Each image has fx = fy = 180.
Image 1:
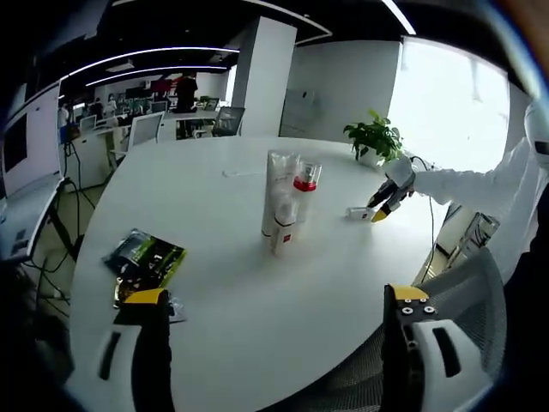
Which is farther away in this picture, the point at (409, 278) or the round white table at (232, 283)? The point at (409, 278)
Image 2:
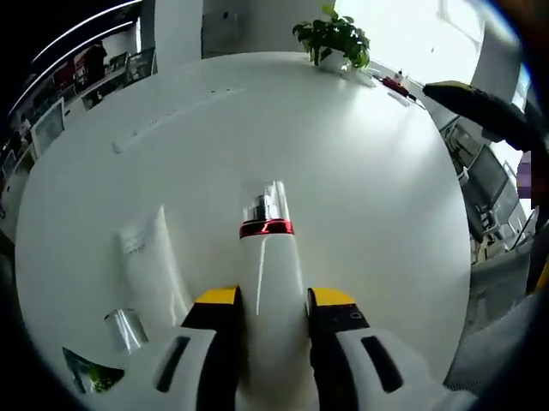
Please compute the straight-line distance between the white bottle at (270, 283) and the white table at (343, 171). Around 17 cm
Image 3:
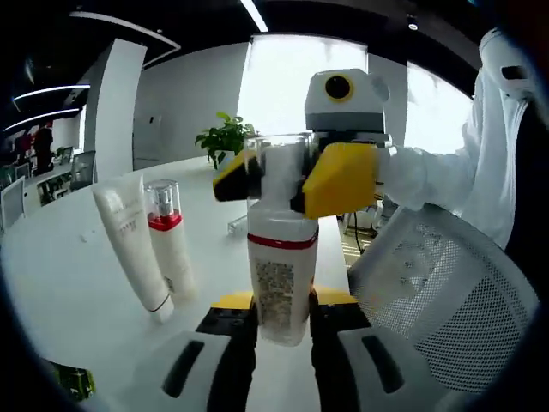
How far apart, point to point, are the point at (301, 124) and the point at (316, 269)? Around 231 cm
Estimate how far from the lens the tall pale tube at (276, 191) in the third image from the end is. Around 28 cm
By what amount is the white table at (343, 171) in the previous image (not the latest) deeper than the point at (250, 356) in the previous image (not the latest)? Around 15 cm
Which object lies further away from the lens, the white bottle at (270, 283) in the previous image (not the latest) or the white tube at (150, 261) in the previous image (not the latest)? The white tube
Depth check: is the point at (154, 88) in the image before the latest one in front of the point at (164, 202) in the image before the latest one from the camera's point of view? No
